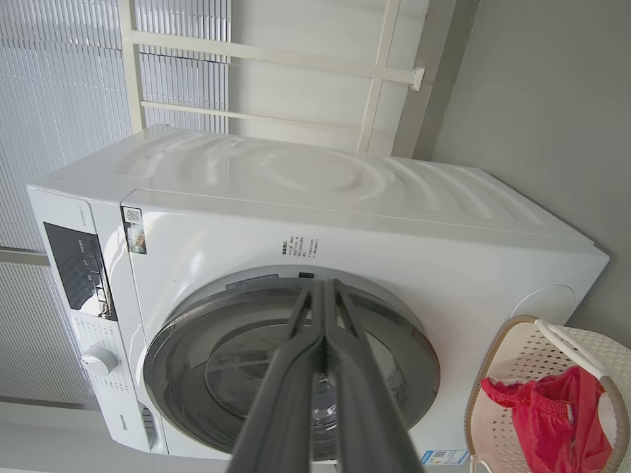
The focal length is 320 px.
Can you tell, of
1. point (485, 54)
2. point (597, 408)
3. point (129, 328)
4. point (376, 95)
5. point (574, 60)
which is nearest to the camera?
point (597, 408)

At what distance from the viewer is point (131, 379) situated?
0.560m

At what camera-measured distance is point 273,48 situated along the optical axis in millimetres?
1237

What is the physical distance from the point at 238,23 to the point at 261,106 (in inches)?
11.35

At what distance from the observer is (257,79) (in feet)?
4.202

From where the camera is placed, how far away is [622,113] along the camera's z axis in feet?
1.703

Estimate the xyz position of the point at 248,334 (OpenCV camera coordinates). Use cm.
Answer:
(-10.6, 15.3, 49.3)

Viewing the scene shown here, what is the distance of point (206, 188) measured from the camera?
0.475 meters

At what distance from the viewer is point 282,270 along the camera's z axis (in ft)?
1.492

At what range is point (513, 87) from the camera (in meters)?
0.824

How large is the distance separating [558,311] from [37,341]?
7.927 ft

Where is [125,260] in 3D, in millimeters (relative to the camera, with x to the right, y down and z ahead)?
(-264, 34, 442)

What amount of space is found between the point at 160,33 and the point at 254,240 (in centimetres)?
108.5

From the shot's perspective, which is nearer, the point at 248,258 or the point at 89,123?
the point at 248,258

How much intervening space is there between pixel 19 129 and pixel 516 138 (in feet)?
6.134

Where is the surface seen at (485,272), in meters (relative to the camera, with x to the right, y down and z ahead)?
(0.250, 0.054, 0.472)

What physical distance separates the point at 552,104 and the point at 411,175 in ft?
1.023

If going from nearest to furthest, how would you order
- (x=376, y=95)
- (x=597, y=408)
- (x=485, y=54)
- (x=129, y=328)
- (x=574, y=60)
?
1. (x=597, y=408)
2. (x=129, y=328)
3. (x=574, y=60)
4. (x=485, y=54)
5. (x=376, y=95)

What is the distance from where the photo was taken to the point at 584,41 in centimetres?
61.5

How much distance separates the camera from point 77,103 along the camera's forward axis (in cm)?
135.9

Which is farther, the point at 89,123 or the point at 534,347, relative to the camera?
the point at 89,123

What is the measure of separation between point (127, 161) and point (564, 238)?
727 millimetres

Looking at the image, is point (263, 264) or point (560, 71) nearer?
point (263, 264)
